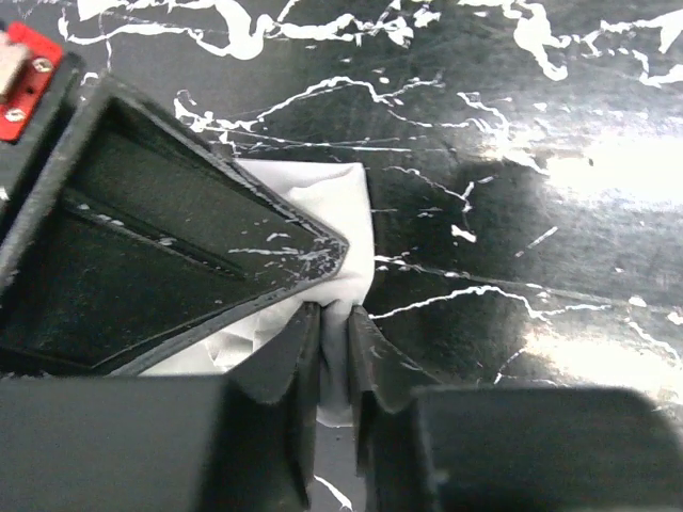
does the cloth at (344, 213) sit further than 7.1cm away from the lens
=> Yep
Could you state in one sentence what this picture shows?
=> The picture shows a dark gripper holding a white, cloth-like material over a shiny black surface with white marble-like veining.
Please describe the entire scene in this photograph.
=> A dark gripper is pinching a piece of white, cloth-like material between its two fingers, and a black angular part covers some of the material. The surface beneath is glossy black with white, marble-like veins and bright reflections on the right. Part of a red component with screws is visible at the upper left edge.
